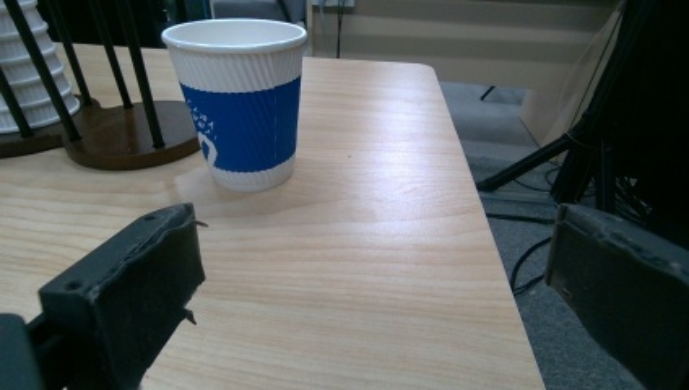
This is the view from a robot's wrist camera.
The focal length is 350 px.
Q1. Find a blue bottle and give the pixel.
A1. I can't spot any blue bottle.

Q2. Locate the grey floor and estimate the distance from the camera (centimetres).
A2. (561,342), 89 cm

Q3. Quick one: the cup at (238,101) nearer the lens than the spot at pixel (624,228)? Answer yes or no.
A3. no

